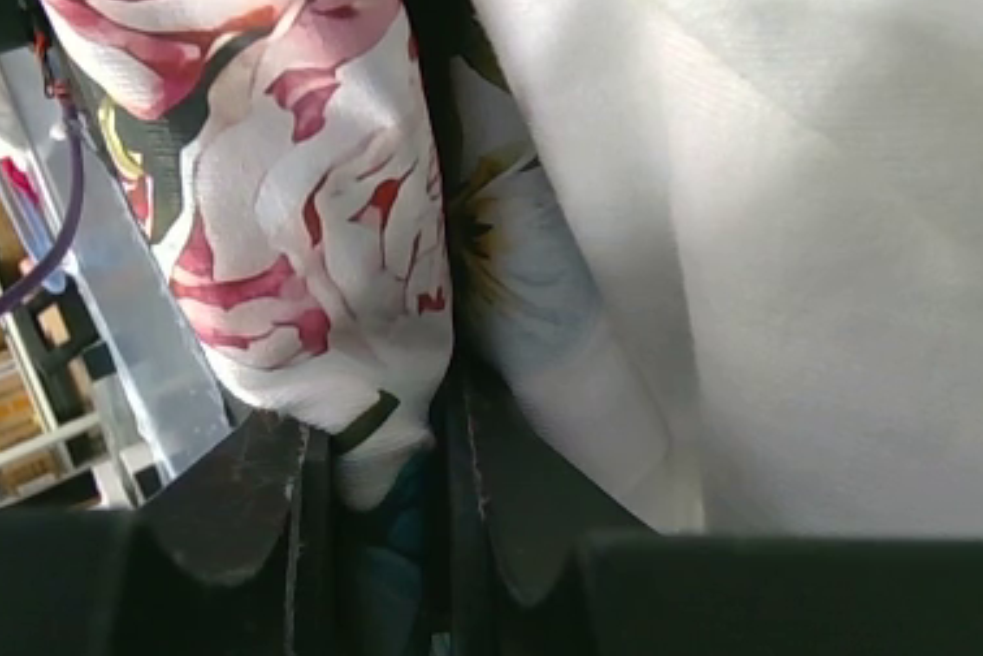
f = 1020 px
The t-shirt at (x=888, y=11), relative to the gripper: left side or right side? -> Right
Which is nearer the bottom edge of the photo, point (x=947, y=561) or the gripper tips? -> Point (x=947, y=561)
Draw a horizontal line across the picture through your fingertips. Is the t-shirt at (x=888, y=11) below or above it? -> Above
